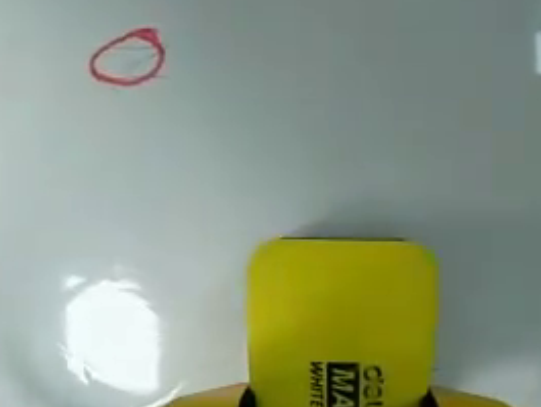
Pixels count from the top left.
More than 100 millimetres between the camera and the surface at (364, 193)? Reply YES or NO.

YES

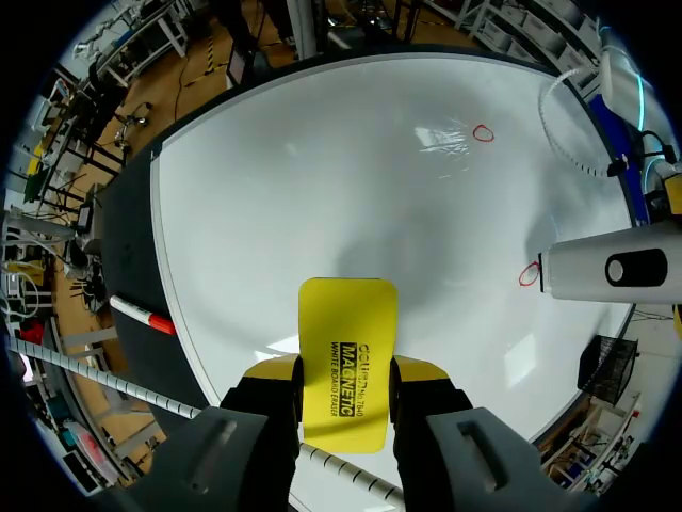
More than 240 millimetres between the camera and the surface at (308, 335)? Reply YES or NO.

NO

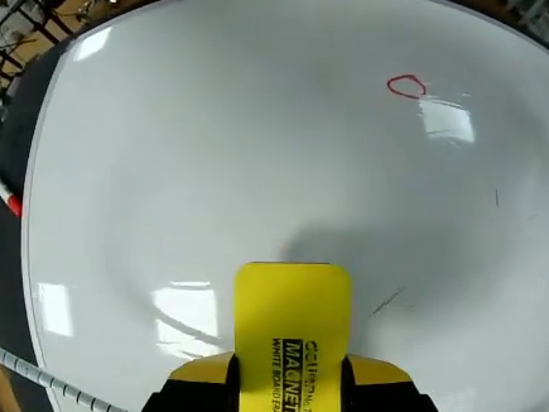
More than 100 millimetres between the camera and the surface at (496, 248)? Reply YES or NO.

YES

